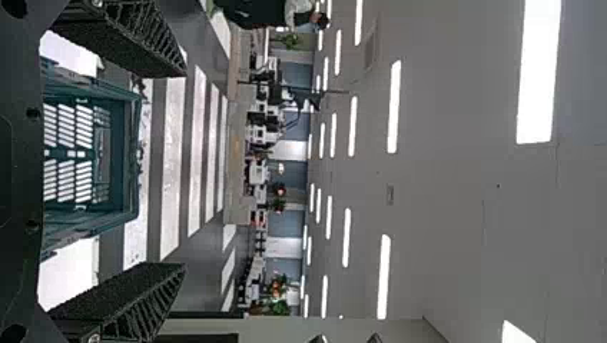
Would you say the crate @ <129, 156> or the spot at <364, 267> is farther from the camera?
The spot at <364, 267>.
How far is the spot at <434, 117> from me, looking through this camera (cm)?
~320.6 cm.
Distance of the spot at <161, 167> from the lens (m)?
~2.971 m.
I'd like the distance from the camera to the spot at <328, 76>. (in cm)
~1023.2 cm.
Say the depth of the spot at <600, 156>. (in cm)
~149.4 cm.
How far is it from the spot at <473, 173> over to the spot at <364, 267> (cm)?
~333.8 cm.
